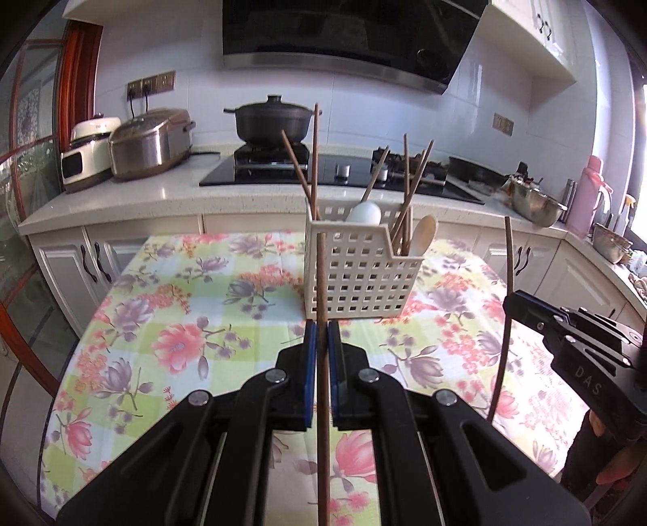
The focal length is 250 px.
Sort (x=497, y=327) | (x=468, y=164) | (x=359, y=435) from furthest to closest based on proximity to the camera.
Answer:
(x=468, y=164), (x=497, y=327), (x=359, y=435)

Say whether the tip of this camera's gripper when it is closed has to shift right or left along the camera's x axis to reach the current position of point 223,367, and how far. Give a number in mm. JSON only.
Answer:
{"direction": "left", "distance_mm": 116}

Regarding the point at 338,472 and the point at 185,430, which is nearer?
the point at 185,430

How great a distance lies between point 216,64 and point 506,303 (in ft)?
3.802

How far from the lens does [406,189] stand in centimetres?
33.0

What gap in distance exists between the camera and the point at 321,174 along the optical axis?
63.2 cm

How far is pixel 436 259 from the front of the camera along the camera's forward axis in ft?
1.694

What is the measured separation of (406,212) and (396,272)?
0.089 metres

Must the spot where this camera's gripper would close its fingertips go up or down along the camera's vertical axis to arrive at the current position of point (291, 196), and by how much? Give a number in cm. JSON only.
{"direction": "up", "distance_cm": 17.4}

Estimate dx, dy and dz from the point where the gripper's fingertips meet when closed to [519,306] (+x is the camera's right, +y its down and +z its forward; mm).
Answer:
(142, -6, 6)

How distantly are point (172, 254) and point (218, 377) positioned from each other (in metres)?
0.310

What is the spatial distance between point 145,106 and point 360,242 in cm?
114.8

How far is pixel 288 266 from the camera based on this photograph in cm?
44.6

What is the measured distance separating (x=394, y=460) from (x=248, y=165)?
0.710m

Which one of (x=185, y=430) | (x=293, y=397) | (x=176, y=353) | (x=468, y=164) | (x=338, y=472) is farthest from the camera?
(x=468, y=164)

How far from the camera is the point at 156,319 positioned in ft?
0.994

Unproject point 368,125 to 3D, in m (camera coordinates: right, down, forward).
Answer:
(0.200, -0.611, 0.951)

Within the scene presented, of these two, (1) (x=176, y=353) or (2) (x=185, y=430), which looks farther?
(1) (x=176, y=353)

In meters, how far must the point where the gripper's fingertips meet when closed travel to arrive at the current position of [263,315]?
0.228

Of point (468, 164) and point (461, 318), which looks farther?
point (468, 164)

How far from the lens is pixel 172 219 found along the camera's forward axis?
0.483 meters

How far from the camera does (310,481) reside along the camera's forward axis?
165 mm

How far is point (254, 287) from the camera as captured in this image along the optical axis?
38.9cm

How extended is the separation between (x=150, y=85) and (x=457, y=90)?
1.416m

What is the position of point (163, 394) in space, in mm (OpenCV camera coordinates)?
(-180, 144, 213)

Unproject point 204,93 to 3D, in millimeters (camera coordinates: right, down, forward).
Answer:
(-489, -714, 761)

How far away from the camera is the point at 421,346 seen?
313 millimetres
